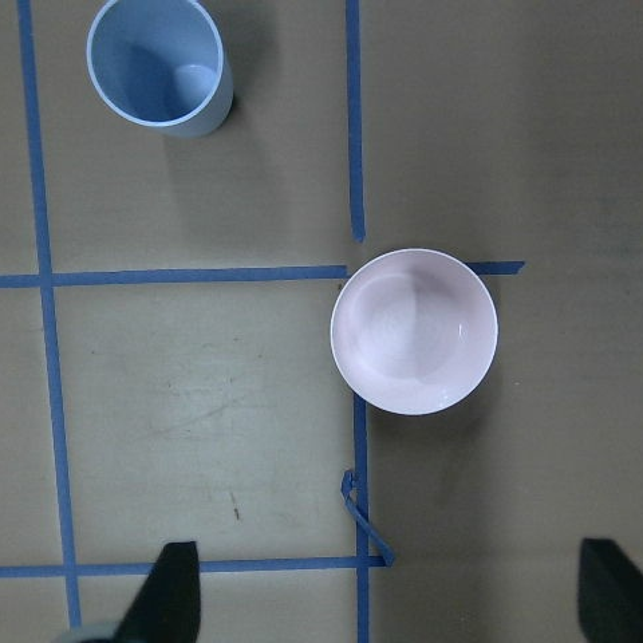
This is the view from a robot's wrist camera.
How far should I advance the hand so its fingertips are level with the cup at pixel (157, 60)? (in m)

0.300 m.

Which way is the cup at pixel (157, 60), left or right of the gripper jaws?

Left.

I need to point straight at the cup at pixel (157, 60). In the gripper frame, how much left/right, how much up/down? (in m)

0.144 m to the left; 0.213 m up.

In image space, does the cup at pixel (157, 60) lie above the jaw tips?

Yes.

